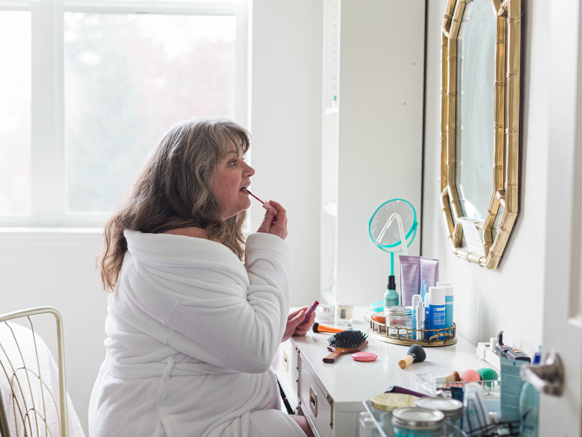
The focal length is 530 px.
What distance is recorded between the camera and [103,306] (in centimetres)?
228

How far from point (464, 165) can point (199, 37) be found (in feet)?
4.95

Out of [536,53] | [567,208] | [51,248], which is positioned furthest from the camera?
[51,248]

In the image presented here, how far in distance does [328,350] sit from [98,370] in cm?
137

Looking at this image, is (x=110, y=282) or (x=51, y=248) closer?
(x=110, y=282)

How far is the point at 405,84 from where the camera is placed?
178cm

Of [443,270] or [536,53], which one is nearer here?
[536,53]

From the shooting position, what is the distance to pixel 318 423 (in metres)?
1.15

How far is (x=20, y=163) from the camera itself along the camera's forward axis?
241 cm

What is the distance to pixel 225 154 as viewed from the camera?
1.29m

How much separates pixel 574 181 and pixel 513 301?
700 mm

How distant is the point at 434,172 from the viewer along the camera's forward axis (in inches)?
67.1

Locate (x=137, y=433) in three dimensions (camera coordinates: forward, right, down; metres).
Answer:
(1.09, -0.31, 0.44)

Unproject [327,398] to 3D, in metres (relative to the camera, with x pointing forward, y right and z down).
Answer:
(1.05, 0.07, 0.36)

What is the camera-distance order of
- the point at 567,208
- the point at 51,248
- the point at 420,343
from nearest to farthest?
1. the point at 567,208
2. the point at 420,343
3. the point at 51,248

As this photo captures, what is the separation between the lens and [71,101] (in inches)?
95.2

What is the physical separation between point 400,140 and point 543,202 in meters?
0.77

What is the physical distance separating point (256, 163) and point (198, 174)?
1.05 metres

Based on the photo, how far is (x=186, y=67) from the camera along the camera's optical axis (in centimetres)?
245

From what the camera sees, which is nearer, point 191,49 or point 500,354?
point 500,354

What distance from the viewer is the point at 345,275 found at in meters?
1.83

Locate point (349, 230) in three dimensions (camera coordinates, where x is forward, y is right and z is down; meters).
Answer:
(1.82, 0.20, 0.04)

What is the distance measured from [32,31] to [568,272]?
8.07 feet
